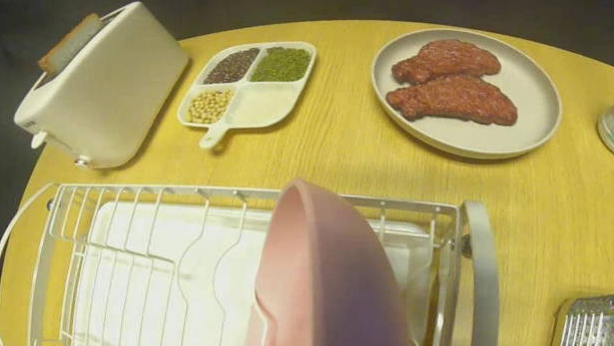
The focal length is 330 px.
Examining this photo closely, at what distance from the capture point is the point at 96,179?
16.15 inches

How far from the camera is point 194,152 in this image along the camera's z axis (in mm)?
371

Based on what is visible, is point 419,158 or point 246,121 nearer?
point 419,158

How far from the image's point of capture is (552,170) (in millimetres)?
250

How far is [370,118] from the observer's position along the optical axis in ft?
1.08

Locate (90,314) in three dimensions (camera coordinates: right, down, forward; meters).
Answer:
(-0.260, 0.165, 0.288)

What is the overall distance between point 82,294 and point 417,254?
375mm

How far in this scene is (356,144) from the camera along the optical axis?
31.7 cm

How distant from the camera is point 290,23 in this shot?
0.47m

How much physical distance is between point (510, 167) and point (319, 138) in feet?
0.62

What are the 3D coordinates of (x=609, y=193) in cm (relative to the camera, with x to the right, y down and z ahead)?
(29.1, -0.2, 22.0)

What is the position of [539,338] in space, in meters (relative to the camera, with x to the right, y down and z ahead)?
(0.187, 0.140, 0.181)

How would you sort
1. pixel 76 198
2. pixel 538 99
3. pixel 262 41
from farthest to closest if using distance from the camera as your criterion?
pixel 262 41, pixel 76 198, pixel 538 99

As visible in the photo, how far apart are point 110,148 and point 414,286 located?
1.236 feet

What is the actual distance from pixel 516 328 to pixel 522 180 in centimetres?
15.1

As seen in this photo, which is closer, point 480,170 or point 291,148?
point 480,170

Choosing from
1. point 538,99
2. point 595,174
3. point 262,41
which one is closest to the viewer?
point 595,174

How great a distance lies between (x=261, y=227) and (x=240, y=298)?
0.240ft

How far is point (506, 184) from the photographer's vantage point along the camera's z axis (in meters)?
0.26

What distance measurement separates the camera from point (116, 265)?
30.8cm

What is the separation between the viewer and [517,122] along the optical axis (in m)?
0.28

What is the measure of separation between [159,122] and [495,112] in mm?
406

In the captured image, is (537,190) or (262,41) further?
(262,41)
